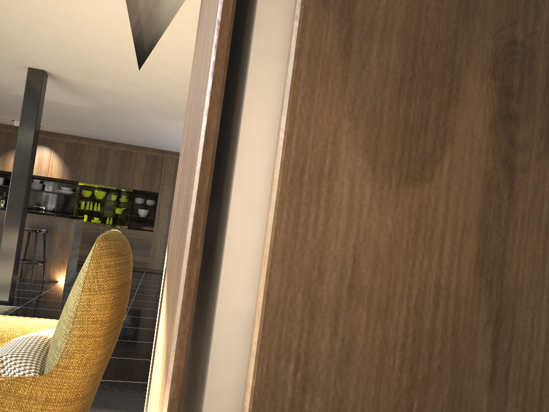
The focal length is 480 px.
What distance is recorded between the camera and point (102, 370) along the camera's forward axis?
1.58 metres

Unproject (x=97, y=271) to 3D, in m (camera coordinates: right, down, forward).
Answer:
(-0.54, 0.18, 1.45)

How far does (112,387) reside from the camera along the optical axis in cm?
319

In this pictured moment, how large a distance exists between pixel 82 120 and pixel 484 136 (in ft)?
28.8

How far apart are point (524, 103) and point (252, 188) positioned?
0.86 ft

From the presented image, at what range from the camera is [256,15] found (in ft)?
1.32

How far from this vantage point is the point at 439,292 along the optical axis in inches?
16.2

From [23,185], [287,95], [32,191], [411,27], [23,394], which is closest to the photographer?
[287,95]

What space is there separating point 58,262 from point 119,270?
21.3ft

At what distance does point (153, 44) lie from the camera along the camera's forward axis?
5116 mm

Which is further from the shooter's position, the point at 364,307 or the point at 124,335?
the point at 124,335

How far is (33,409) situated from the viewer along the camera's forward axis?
4.38 feet

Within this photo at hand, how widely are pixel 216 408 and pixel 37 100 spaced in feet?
19.4

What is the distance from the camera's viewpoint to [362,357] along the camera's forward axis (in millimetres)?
396

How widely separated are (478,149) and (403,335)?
0.58ft

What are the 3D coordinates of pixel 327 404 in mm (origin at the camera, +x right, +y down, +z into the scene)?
(44, 157, 388)

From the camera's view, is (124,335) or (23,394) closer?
(23,394)

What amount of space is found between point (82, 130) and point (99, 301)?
874 centimetres

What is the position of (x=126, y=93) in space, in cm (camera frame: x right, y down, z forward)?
(-189, -152, 607)

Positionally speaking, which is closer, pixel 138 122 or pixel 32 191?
pixel 138 122

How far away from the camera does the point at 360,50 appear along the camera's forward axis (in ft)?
1.31

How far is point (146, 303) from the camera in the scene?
650 centimetres

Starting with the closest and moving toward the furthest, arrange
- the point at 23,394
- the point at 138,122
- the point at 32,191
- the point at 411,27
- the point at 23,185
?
the point at 411,27 < the point at 23,394 < the point at 23,185 < the point at 138,122 < the point at 32,191
